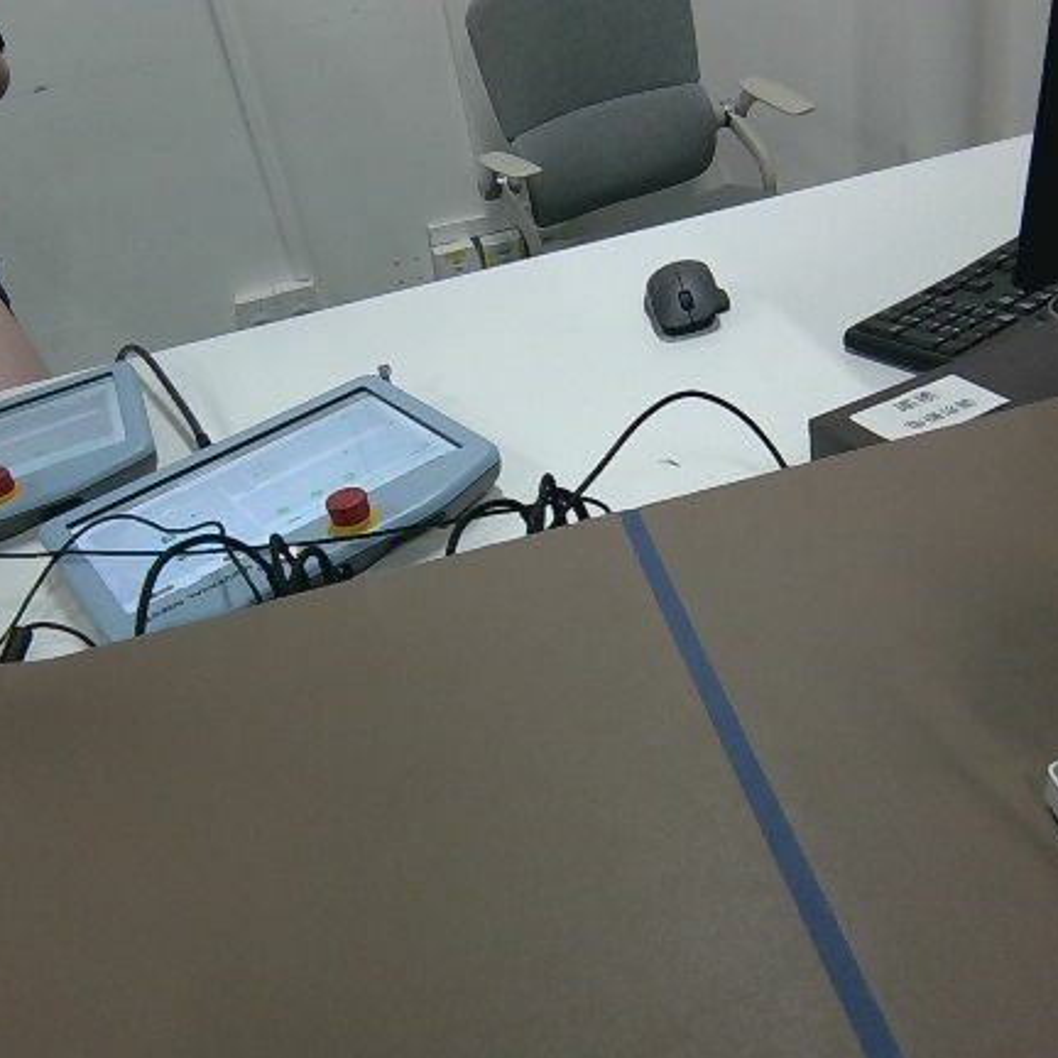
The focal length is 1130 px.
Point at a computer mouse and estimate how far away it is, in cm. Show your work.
Pixel: (684, 300)
Edges: (649, 315), (713, 283)
Size in pixels = √((713 - 649)² + (315 - 283)²) = 72 px
True size ≈ 6.2 cm
Distance = focal length · true size / size in pixels = 1130 · 6.2 / 72 = 97.3 cm
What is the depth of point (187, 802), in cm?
46.9
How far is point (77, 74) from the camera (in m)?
2.106
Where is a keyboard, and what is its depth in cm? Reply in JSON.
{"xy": [929, 329], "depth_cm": 87.2}
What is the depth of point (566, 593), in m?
0.536
